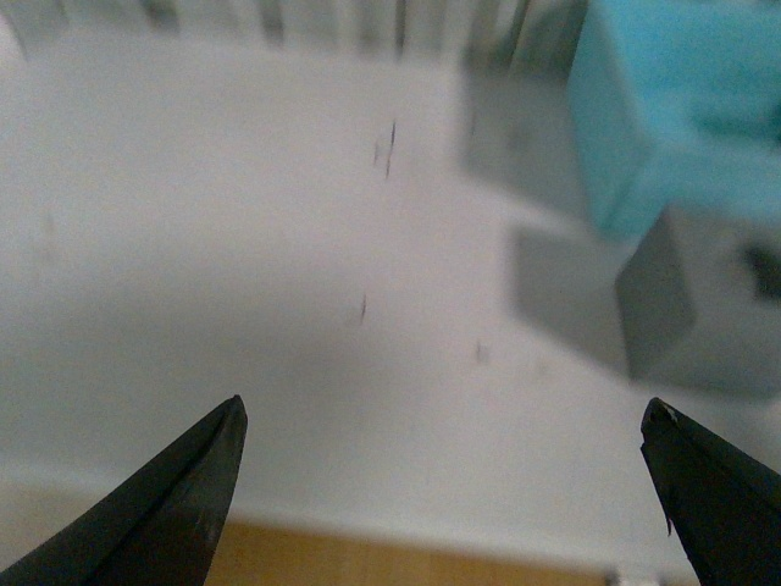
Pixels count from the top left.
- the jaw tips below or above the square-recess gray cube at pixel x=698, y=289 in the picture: below
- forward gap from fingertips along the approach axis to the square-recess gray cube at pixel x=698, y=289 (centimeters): 15.8
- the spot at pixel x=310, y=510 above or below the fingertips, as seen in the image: below
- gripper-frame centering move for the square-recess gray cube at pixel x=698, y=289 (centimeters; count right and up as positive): [16.3, -6.0]
